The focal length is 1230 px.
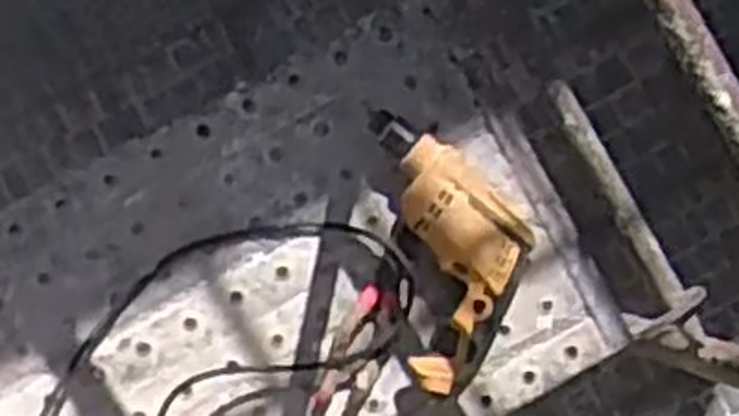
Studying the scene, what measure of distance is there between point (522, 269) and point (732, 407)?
1.111 m

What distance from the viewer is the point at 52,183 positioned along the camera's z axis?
47.11 inches

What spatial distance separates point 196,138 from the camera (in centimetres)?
120.8

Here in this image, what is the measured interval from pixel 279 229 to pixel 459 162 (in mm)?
192

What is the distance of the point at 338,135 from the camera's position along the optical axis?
47.81 inches

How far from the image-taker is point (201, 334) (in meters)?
1.204

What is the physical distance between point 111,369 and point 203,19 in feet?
3.344

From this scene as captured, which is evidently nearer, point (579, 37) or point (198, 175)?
point (198, 175)

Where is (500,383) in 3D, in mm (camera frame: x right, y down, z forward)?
(133, 180, 1241)

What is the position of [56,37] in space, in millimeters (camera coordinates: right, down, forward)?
(-527, -287, 2114)

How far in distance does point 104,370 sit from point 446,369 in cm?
33.2

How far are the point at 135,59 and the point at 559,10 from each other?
73.1 cm

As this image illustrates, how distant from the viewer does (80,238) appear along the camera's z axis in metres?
1.198

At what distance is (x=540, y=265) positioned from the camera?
1231 mm

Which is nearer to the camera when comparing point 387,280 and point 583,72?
point 387,280

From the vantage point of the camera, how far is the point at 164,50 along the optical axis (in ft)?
6.916

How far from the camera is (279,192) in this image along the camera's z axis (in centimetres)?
120.9

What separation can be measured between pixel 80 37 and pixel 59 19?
0.044 m

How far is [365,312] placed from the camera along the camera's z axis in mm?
1194

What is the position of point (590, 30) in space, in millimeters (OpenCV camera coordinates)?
(386, -310, 2130)
